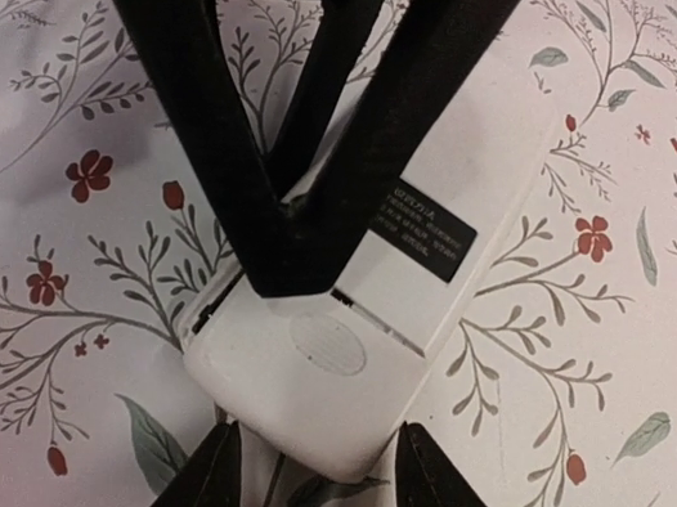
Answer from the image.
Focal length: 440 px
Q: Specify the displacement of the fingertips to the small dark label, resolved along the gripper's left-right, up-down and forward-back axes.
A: Right by 2.3 cm, then up by 4.1 cm, then forward by 3.5 cm.
